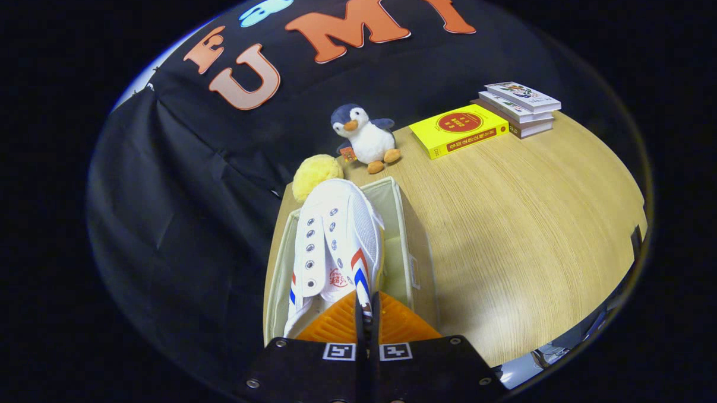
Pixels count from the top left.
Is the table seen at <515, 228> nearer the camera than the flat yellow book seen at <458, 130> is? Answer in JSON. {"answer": true}
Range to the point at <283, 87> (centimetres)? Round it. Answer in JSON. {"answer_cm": 57}
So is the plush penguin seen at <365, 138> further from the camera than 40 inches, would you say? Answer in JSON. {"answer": false}
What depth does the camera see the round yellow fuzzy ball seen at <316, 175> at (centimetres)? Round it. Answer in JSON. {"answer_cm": 50}
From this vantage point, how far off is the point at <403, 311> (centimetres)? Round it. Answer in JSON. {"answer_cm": 10}
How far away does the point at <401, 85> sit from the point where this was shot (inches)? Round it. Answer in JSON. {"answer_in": 23}
